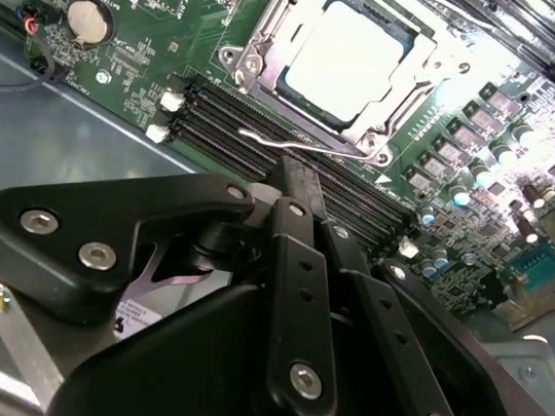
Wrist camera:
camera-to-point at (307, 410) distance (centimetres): 6.0
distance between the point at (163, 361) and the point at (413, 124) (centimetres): 17.7
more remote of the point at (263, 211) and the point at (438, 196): point at (438, 196)
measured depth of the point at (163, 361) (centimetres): 6.5
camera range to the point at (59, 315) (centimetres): 6.9
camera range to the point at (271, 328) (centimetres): 7.2
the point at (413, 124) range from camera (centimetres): 20.5
